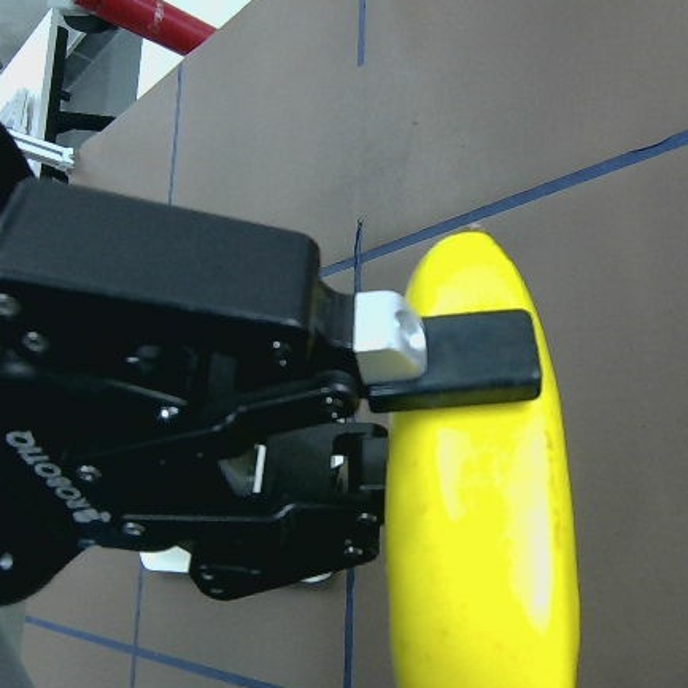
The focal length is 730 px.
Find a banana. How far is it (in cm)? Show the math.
Position in the image: (480, 531)
Edge pixels: (388, 495), (567, 485)
Span in the image = sqrt((567 - 388)^2 + (495 - 485)^2) = 179 px
Physical span ≈ 3.8 cm
Distance from the camera = focal length * physical span / span in the image = 730 * 3.8 / 179 = 15.5 cm
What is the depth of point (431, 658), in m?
0.141
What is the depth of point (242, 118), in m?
0.902
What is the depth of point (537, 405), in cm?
15.7
